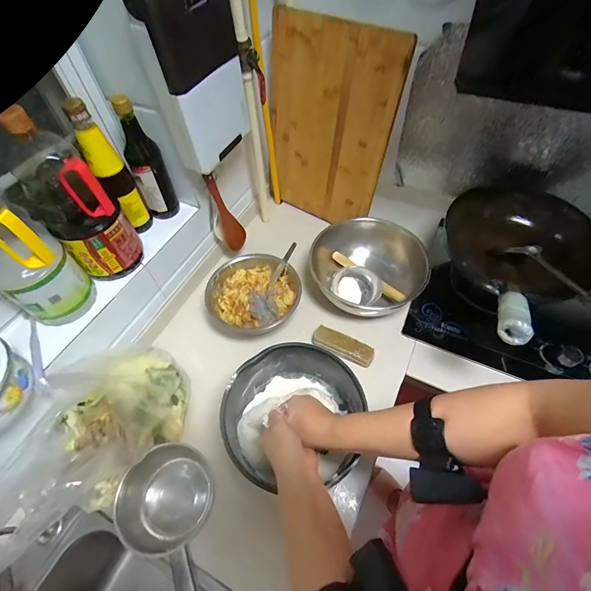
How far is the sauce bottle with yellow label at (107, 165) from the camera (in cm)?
62.0
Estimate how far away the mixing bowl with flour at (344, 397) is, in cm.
57.5
